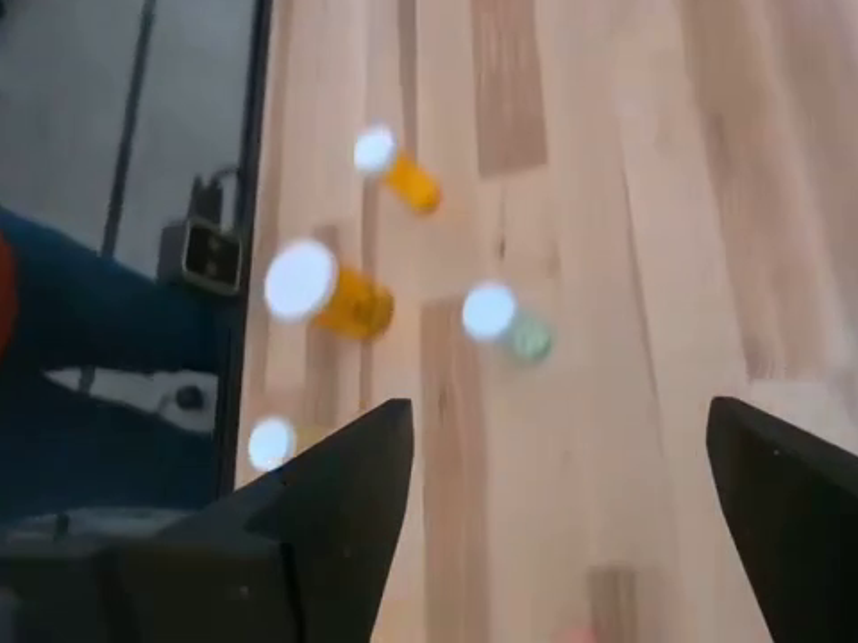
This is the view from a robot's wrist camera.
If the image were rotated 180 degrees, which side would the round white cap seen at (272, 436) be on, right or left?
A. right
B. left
A
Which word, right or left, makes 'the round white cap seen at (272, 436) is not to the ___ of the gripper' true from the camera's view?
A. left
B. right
B
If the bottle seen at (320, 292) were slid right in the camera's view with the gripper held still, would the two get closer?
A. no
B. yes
B
